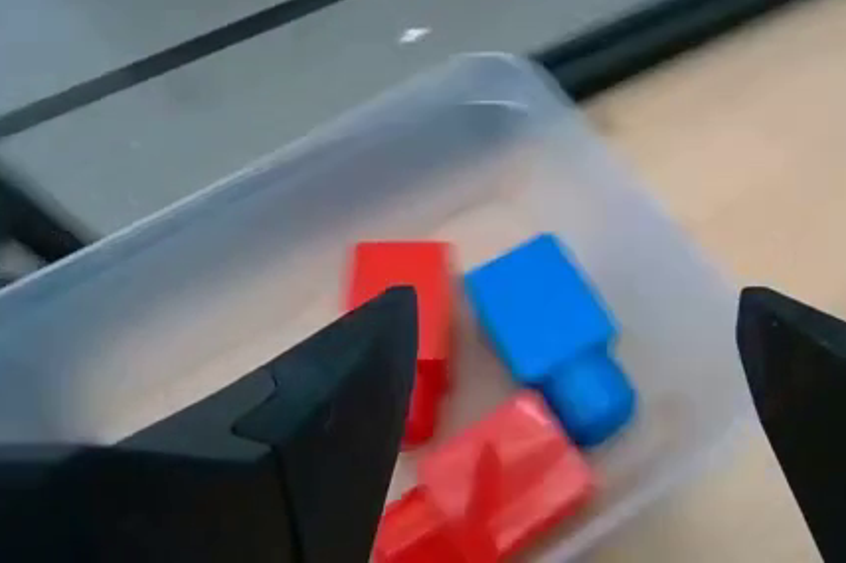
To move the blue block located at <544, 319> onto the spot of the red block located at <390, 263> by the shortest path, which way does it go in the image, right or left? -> left
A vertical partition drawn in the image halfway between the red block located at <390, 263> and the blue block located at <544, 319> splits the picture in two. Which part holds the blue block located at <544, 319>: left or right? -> right
